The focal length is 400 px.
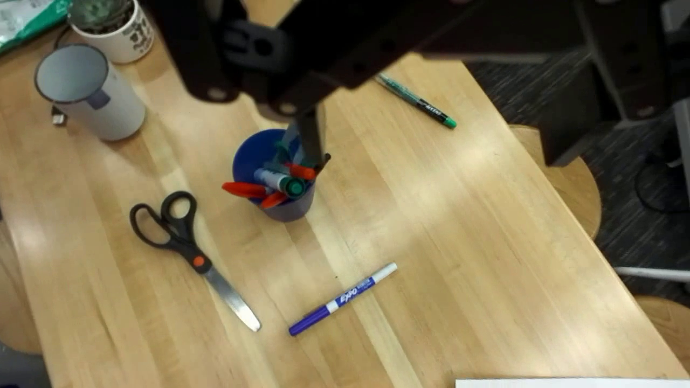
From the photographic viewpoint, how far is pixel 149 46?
463 mm

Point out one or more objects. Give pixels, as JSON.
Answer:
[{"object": "green pen", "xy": [415, 99]}, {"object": "plant pot", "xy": [116, 45]}, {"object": "pale mug", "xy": [118, 113]}, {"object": "succulent", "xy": [97, 12]}, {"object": "green-capped white marker", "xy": [270, 177]}]

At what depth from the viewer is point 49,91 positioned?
36.2cm

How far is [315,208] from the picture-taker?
40.9cm

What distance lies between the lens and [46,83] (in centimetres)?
36.4

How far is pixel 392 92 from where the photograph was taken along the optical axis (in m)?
0.443

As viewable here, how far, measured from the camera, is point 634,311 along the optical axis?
38.1cm
